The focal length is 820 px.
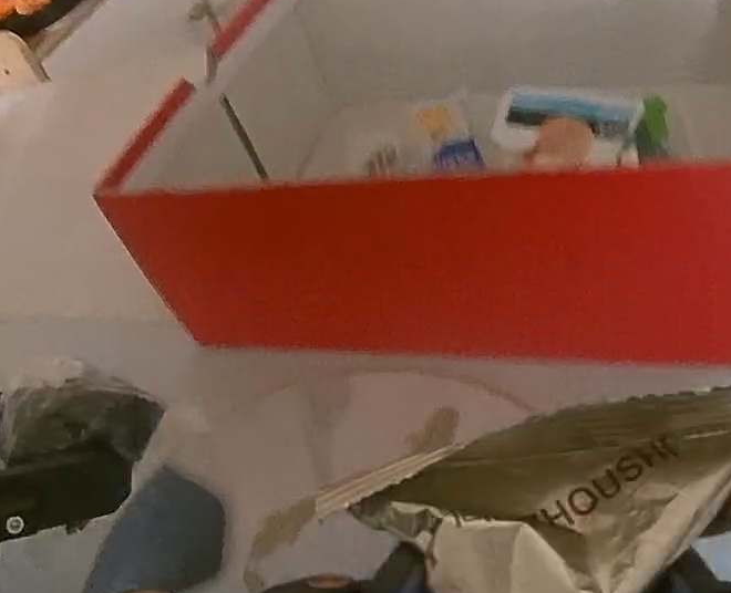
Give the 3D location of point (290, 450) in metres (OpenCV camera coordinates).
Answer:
(-0.035, 0.068, 0.366)

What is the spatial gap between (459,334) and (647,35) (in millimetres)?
215

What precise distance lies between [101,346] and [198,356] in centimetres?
8.0

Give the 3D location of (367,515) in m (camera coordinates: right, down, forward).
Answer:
(0.000, 0.036, 0.133)

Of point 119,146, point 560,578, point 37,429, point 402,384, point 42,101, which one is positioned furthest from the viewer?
point 42,101

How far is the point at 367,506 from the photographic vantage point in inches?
5.29

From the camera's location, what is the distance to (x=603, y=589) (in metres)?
0.111

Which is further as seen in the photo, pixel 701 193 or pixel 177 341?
pixel 177 341

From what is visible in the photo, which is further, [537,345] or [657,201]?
[537,345]

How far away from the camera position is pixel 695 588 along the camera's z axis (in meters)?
0.096

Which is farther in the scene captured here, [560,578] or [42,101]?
[42,101]

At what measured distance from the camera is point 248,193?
31.7 cm

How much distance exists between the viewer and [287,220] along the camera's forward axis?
12.74 inches

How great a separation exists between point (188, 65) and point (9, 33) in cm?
27.2

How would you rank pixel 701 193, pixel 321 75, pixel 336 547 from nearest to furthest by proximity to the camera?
1. pixel 701 193
2. pixel 336 547
3. pixel 321 75

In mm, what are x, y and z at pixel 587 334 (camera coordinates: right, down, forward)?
(89, 15, 322)

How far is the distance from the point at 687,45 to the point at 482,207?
22.6 cm

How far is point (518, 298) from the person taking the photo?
1.044 ft

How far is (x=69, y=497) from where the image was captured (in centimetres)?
21.1

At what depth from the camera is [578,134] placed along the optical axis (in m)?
0.367

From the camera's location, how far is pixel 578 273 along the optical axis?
0.295m

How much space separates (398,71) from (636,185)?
28.8 cm

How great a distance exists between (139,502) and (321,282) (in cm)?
14.0
